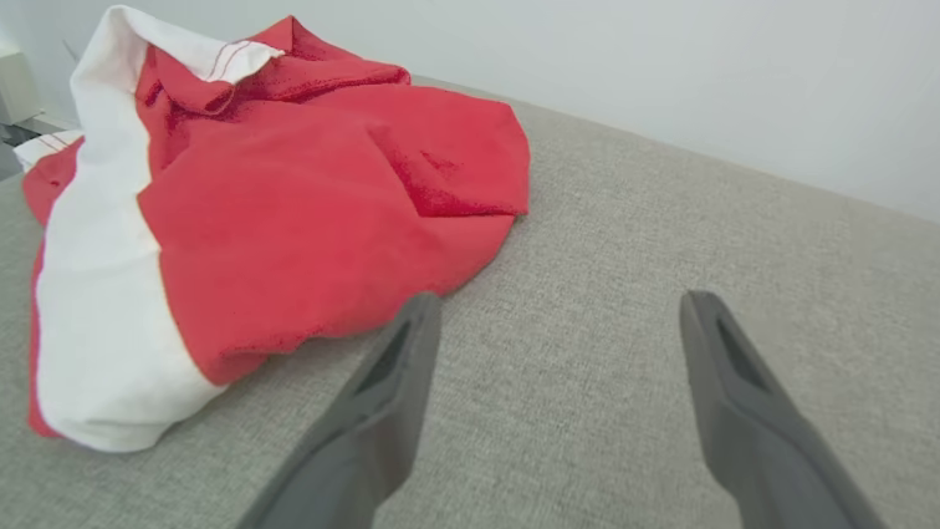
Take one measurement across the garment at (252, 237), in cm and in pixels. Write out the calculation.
Real size ≈ 15.2 cm
Endpoints: (45, 224), (494, 254)
Apparent size = √((494 − 45)² + (254 − 224)²) = 450 px
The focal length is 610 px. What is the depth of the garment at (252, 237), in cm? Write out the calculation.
Distance = focal length × real size ÷ apparent size = 610 × 15.2 ÷ 450 = 20.6 cm
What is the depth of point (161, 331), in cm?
15.9
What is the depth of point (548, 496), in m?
0.167
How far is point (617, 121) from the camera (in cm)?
54.8
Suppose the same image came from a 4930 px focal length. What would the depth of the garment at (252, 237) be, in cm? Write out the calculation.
Distance = focal length × real size ÷ apparent size = 4930 × 15.2 ÷ 450 = 166.5 cm
